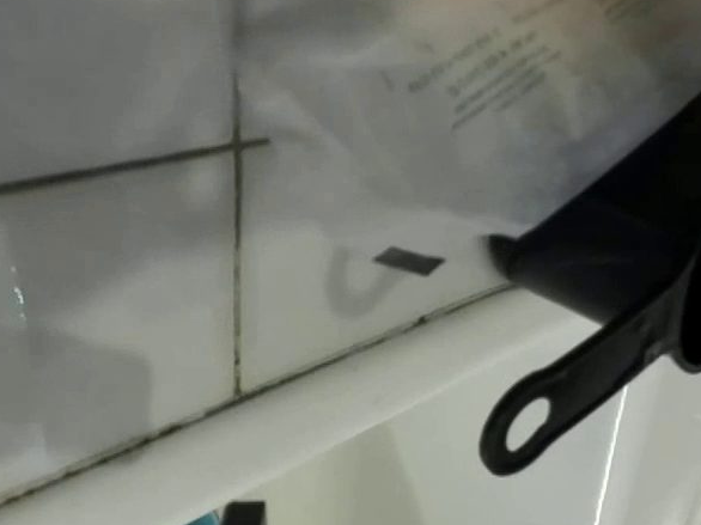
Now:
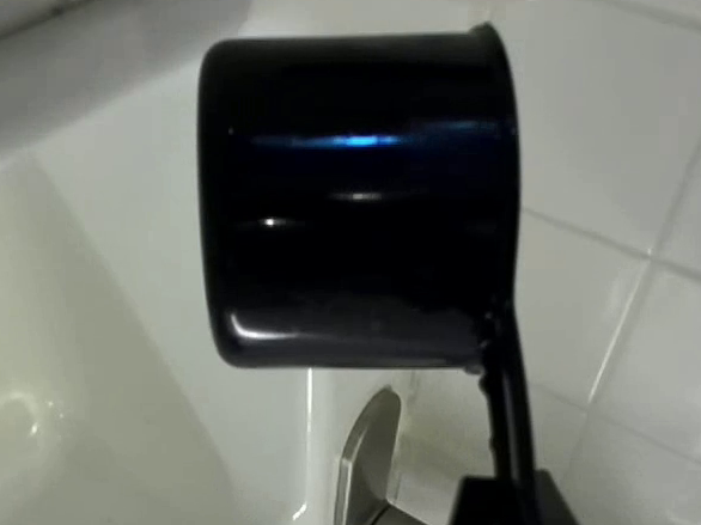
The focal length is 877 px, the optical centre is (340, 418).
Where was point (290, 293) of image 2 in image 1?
moved
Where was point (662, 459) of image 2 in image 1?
out of view
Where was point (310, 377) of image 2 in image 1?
out of view
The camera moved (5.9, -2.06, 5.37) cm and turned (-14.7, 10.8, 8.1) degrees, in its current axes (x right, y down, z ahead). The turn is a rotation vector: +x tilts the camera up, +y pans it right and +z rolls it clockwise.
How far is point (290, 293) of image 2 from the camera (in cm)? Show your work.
Match in image 1: it moved, so can't triangulate
Depth by eye ≈ 14.3 cm
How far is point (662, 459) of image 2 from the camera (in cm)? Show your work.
Match in image 1: out of view, so can't triangulate
Depth by eye ≈ 51.7 cm
